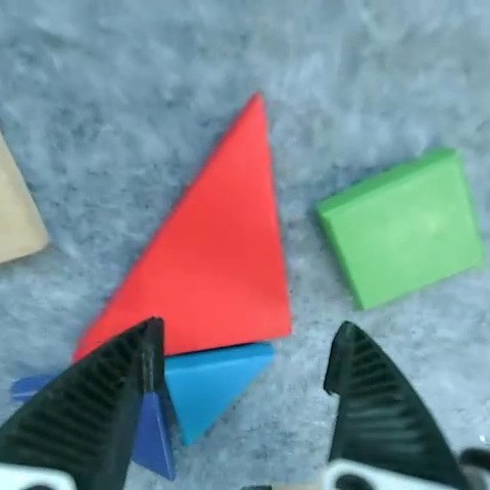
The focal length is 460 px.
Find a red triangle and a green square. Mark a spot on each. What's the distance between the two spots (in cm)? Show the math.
Red triangle: at (211, 256), depth ≈ 12.3 cm
Green square: at (400, 228), depth ≈ 11.6 cm
Gap in the image plane ≈ 4.8 cm
Depth gap = 12.3 - 11.6 = 0.7 cm
Total distance = sqrt(gap in the image plane^2 + depth gap^2) = sqrt(4.8^2 + 0.7^2) = 4.9 cm
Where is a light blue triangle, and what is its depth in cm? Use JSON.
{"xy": [206, 383], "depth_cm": 13.9}
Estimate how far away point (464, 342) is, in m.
0.142
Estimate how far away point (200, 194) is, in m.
0.115
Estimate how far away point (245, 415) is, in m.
0.155
